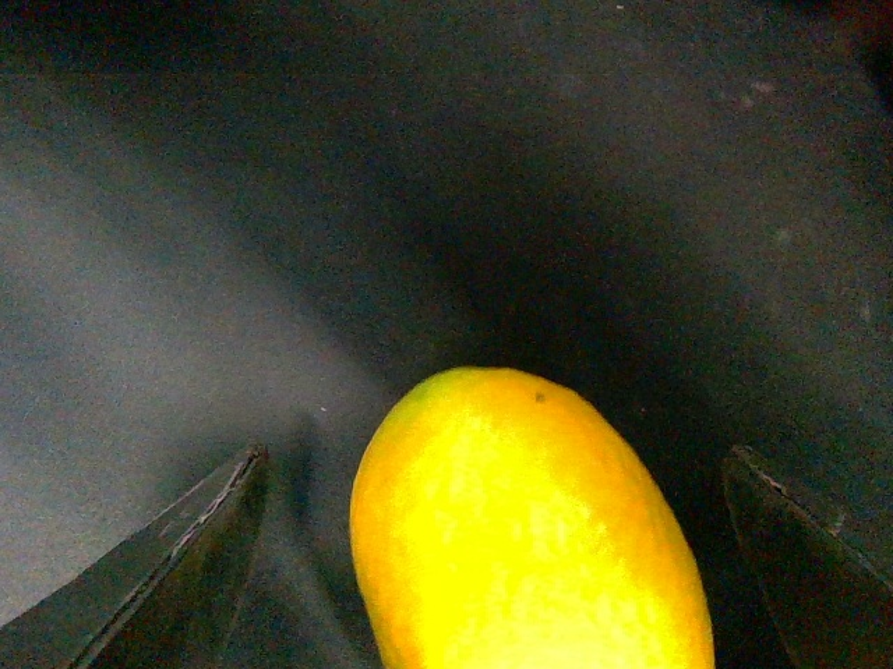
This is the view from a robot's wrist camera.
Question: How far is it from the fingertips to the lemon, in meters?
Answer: Approximately 0.03m.

